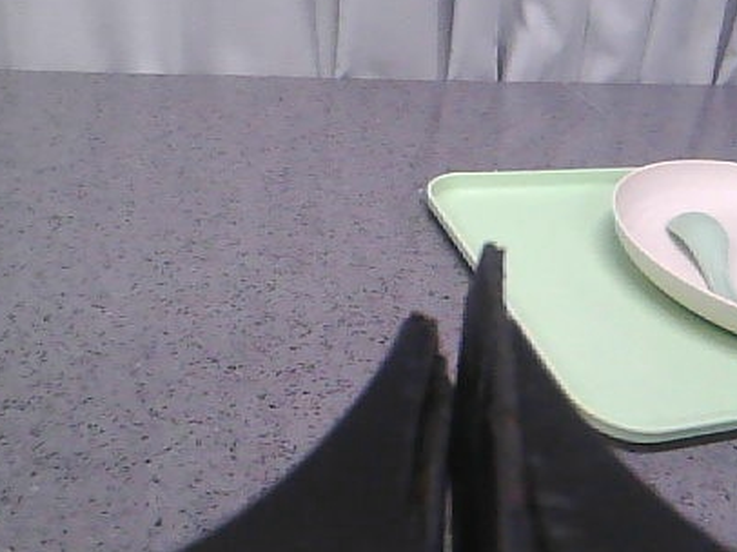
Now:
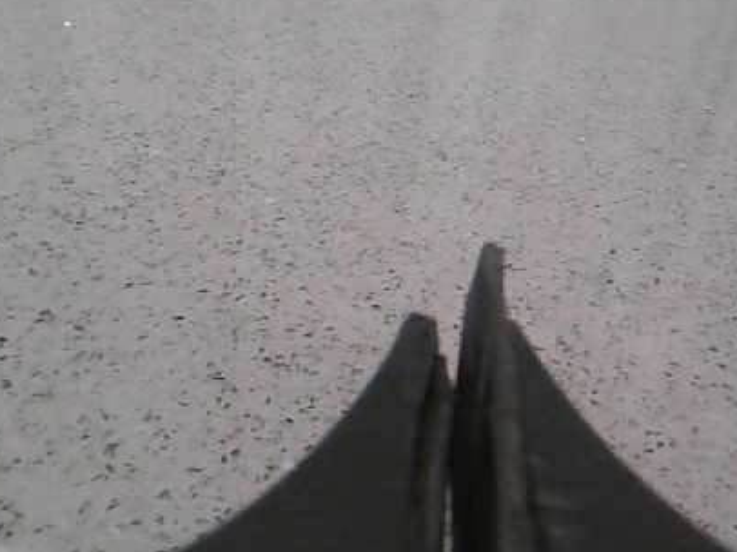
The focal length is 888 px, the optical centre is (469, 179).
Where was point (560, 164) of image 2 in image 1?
[113, 408]
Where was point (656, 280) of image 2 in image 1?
hidden
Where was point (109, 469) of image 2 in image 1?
out of view
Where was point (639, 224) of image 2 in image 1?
[190, 471]
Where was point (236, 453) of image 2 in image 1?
out of view
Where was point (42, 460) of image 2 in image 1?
out of view
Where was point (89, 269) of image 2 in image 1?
out of view
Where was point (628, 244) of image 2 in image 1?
[177, 504]
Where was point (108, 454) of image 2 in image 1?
out of view
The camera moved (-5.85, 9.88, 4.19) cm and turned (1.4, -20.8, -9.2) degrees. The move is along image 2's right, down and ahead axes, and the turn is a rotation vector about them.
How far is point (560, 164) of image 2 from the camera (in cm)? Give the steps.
In image 1: (113, 408)
Lens distortion: small
Without the rotation = (113, 408) rotated by (-1.4, 20.8, 9.2) degrees = (420, 382)
Parallax in y = 382 - 164 = 218 px
Pixels from centre = 382 - 179 = 203 px
Depth = (focal length · move down - pixels from centre · move ahead) / parallax = (888 · 9.88 - 203 · 4.19) / 218 = (8773.44 - 850.57) / 218 = 7922.87 / 218 = 36.3 cm
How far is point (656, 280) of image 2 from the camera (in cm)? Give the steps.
In image 1: hidden, so can't triangulate
Depth ≈ 29.3 cm
